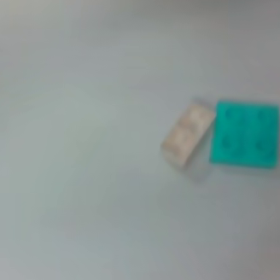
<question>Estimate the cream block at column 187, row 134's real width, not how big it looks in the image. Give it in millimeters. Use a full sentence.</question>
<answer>The estimated width of the cream block at column 187, row 134 is 15mm.</answer>
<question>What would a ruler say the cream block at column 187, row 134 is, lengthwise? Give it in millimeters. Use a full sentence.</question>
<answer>The span of the cream block at column 187, row 134 along its longest direction is 34mm.</answer>
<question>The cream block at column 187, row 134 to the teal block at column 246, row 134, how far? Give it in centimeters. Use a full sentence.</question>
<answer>A straight line from the cream block at column 187, row 134 to the teal block at column 246, row 134 would be 2.9cm long.</answer>
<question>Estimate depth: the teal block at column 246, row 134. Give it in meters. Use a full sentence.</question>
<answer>The teal block at column 246, row 134 appears at a camera distance of 0.267m.</answer>
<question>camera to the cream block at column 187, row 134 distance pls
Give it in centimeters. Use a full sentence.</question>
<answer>In camera coordinates, the cream block at column 187, row 134 has a depth of 27.4cm.</answer>
